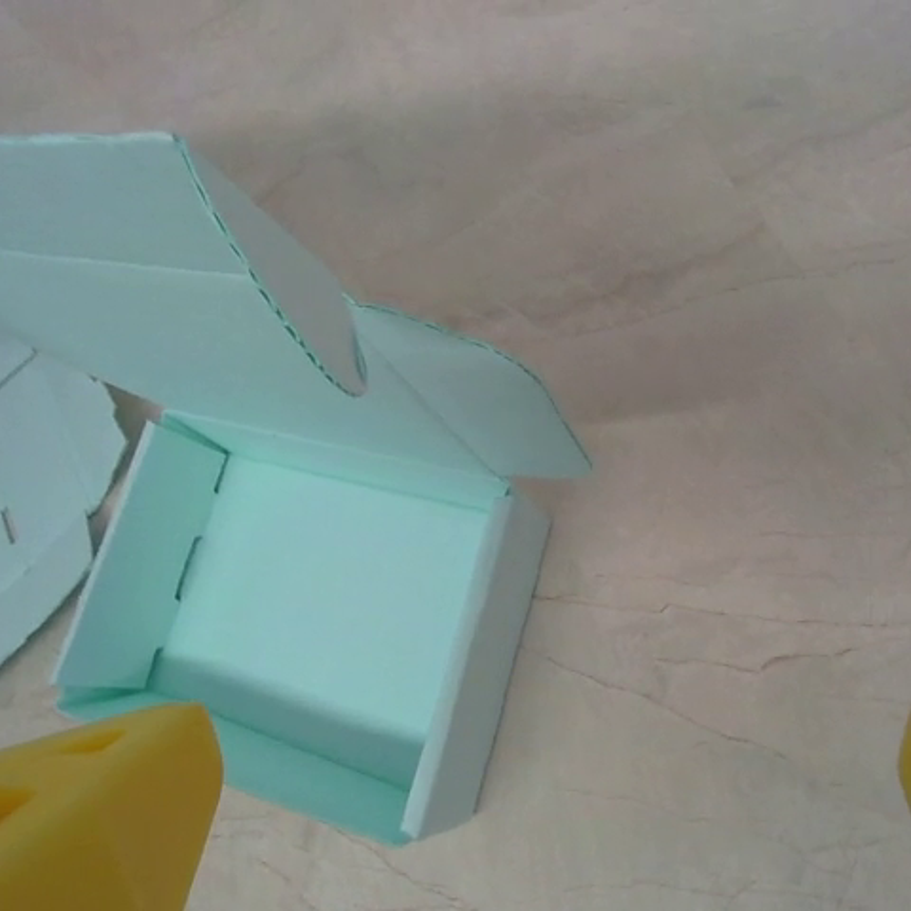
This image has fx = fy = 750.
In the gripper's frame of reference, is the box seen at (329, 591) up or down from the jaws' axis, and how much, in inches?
Move 3.8 inches down.

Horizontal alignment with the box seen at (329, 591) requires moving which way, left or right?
For the box seen at (329, 591), it's left.

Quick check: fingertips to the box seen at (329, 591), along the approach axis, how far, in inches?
The box seen at (329, 591): 6.3 inches.

